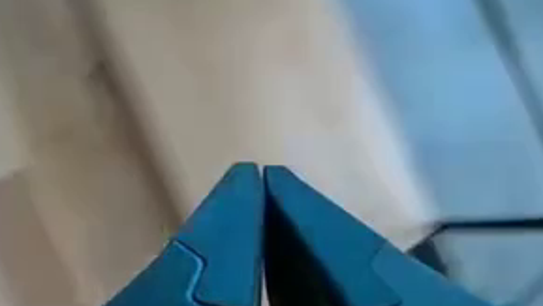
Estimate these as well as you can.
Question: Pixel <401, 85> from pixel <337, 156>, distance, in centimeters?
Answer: That's roughly 129.6 cm.

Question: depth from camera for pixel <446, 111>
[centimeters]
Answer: That's 180.7 cm.

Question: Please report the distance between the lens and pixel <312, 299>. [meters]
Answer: Around 0.075 m.

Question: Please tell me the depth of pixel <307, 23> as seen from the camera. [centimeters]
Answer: Pixel <307, 23> sits about 48.4 cm away.

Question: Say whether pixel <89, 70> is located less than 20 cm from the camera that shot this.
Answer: Nope.

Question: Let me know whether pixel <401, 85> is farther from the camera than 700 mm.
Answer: Yep.

